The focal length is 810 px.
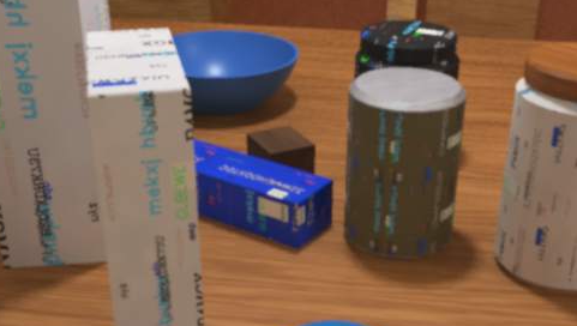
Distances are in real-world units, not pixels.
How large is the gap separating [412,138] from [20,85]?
0.751 ft

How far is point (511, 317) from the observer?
0.47 meters

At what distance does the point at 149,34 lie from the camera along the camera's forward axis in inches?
15.22

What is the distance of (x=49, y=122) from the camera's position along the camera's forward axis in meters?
0.48

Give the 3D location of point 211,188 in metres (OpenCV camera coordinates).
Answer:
(-0.053, 0.018, 0.566)

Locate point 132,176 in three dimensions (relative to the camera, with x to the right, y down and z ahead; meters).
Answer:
(-0.063, 0.006, 0.328)

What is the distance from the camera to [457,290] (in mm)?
494

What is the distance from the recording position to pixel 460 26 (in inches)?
102.37

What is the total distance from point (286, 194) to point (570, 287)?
189mm

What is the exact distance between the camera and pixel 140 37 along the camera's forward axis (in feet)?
1.25

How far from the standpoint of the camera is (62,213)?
19.94 inches

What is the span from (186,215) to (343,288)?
183 mm

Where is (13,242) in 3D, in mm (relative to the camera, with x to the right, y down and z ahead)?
(-171, 50, 511)

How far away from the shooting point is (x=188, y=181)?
0.33 m

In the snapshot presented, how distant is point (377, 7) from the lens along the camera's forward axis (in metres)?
2.89
